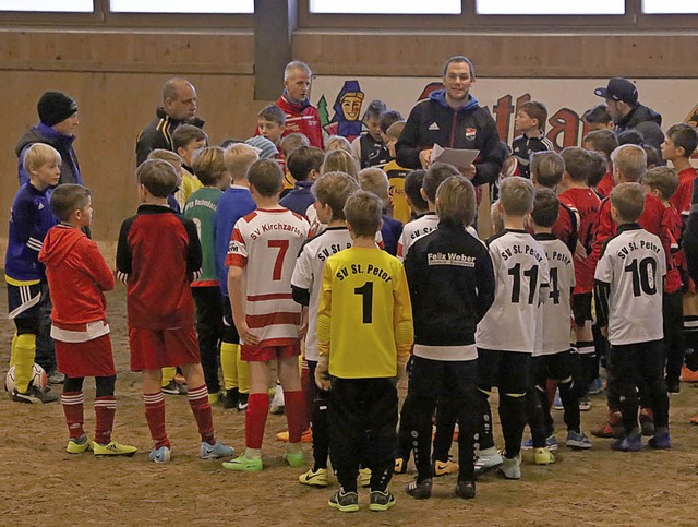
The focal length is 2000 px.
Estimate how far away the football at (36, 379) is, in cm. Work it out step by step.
Endpoints: (4, 380), (46, 375)
Actual size ~ 27.4 cm
Apparent size = sqrt((46 - 4)**2 + (380 - 375)**2) = 42 px
Distance = focal length * actual size / apparent size = 2000 * 27.4 / 42 = 1304.8 cm
